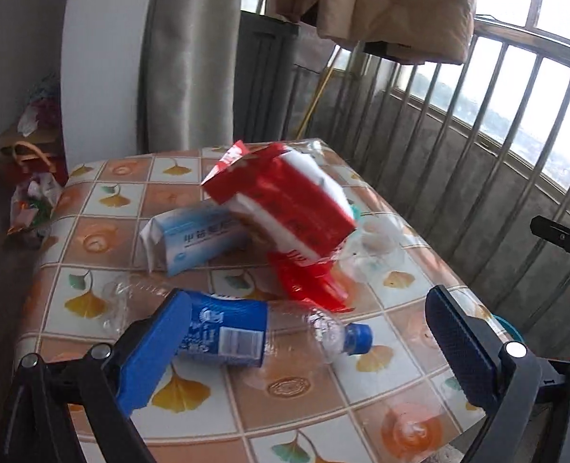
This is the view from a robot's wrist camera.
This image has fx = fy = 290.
Are the camera and the plastic bottle located at <255, 334> separated by more than 4.3 inches? (Y/N)
Y
Depth check: which is nearer the camera, the table located at <289, 426> or point <60, 174>? Use a full sentence.
Looking at the table located at <289, 426> and point <60, 174>, what sits nearer the lens is the table located at <289, 426>.
nearer the camera? point <319, 405> or point <308, 289>
Tell me briefly.
Depth-wise, of point <319, 405> and point <308, 289>, the nearer is point <319, 405>.
What's the z-distance of point <138, 382> from the camera? Use a full sentence.
The estimated depth of point <138, 382> from the camera is 2.7 inches.
the depth at point <420, 145>? Tell me briefly.
From the lens, point <420, 145> is about 48.8 inches away.
Roughly how far is the plastic bottle located at <255, 334> from point <482, 180> in the actual scene? Use a full sentence.
Point <482, 180> lies at a distance from the plastic bottle located at <255, 334> of about 42.8 inches.
